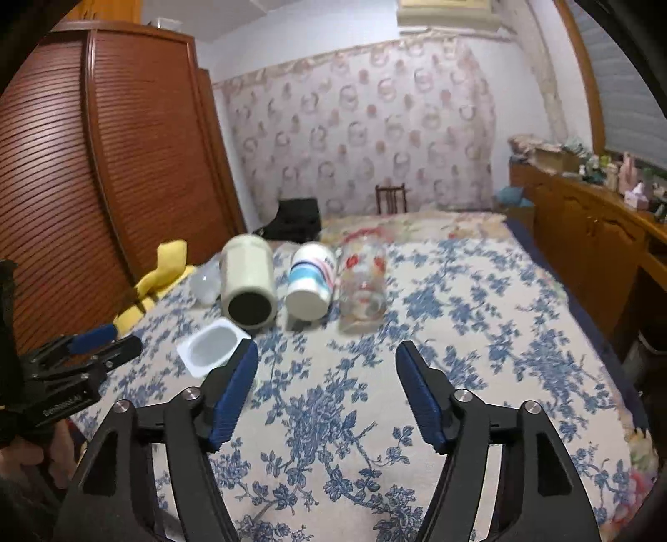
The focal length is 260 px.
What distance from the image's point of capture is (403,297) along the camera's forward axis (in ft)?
1.03

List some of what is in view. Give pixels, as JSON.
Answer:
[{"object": "wooden sideboard", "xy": [592, 234]}, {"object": "wooden wardrobe", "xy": [104, 188]}]

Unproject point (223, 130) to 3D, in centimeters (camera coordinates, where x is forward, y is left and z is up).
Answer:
(196.3, 95.4, 135.5)

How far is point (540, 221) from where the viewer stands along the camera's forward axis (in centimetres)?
126.0

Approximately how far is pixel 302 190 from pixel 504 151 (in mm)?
1802

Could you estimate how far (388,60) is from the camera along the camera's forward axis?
1.43m

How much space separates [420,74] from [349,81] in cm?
56.7

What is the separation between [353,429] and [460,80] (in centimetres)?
226.7

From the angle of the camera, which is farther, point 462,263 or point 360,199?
point 360,199

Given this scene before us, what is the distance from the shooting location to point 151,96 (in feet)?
2.41

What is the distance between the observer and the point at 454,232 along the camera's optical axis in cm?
107.7

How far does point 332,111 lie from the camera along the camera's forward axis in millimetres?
1760

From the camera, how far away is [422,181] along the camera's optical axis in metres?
1.89

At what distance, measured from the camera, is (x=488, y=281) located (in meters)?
0.30

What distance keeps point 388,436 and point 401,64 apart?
2.24 metres

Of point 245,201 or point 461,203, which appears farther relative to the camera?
point 245,201

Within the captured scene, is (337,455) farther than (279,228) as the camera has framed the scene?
No

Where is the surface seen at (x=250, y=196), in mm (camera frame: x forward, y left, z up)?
(2283, 724, 760)
